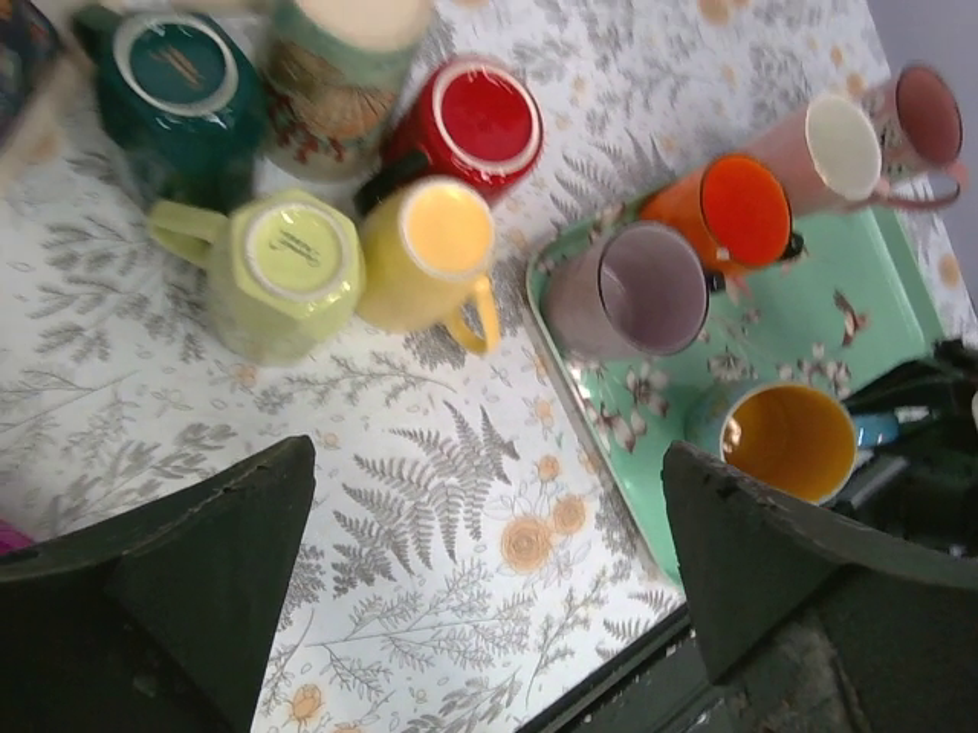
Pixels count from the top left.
If something moved straight from the lens to each object at the same pace, which trip, to the orange mug at 728,206 or the dark teal mug at 178,90, would be quicker? Format: JSON -> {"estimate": "the dark teal mug"}
Which direction, left or right, would you tug the pink mug at 822,153 to get it nearer the middle of the image? Format: JSON -> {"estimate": "left"}
Would a gripper entering from the right border of the photo reach the dark teal mug at 178,90 sooner than one entering from the left border? Format: JSON -> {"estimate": "no"}
Would swinging the camera right bring the dark teal mug at 178,90 closer to the middle of the image? Format: JSON -> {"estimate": "no"}
If a finger tracing straight across the picture must touch the pink mug at 822,153 before the red mug at 474,125, does it start from the left or right? Format: JSON -> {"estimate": "right"}
Moving from the orange mug at 728,206 to the red mug at 474,125, does the horizontal pixel coordinate increase? Format: JSON -> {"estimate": "no"}
